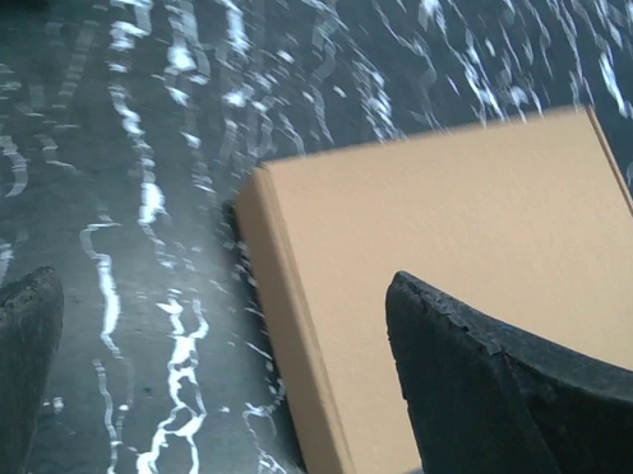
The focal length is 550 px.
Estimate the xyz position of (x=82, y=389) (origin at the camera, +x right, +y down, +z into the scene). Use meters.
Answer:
(-0.135, 0.088, 0.305)

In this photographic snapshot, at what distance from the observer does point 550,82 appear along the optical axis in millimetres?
506

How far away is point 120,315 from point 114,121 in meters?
0.128

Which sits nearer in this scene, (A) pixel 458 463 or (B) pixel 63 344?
(A) pixel 458 463

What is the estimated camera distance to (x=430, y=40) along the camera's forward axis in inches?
18.46

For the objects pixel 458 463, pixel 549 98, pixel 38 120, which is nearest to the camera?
pixel 458 463

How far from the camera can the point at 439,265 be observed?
34.2cm

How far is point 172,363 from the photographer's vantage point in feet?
1.076

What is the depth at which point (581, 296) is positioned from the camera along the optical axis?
0.376 metres

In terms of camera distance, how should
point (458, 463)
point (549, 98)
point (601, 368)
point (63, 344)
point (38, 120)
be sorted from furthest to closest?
point (549, 98)
point (38, 120)
point (63, 344)
point (458, 463)
point (601, 368)

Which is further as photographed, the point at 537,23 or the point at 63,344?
the point at 537,23

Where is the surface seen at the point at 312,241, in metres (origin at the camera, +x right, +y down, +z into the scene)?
(-0.004, 0.002, 0.314)

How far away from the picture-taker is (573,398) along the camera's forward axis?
75mm

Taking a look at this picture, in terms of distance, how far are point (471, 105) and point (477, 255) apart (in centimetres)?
16.6

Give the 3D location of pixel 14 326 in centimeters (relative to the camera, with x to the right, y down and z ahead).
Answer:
(-6.3, 1.9, 10.8)

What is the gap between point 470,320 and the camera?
11.2cm

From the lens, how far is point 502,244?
0.363 m

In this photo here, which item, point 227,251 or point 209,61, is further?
point 209,61

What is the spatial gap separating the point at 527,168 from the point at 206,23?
245 mm

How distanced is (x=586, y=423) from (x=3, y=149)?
343 millimetres

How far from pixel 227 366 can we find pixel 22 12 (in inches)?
10.77

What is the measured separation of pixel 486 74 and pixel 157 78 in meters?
0.276

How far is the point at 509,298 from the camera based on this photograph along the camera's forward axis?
0.355 meters
